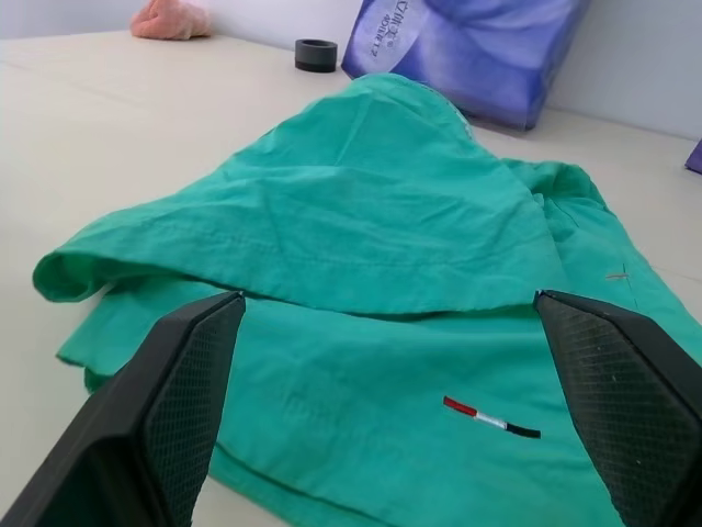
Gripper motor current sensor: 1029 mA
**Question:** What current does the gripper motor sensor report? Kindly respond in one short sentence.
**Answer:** The gripper motor current sensor reports 1029 mA.

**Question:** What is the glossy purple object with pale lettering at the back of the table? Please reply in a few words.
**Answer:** A printed plastic package.

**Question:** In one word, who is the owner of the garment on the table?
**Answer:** Unknown; the photo does not show who owns it.

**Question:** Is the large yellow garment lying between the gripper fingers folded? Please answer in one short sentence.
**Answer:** The garment between the gripper fingers is green rather than yellow, and it appears loosely folded.

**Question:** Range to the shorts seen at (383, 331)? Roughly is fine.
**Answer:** 18 centimeters

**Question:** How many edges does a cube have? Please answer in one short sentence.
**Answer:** A cube has twelve edges.

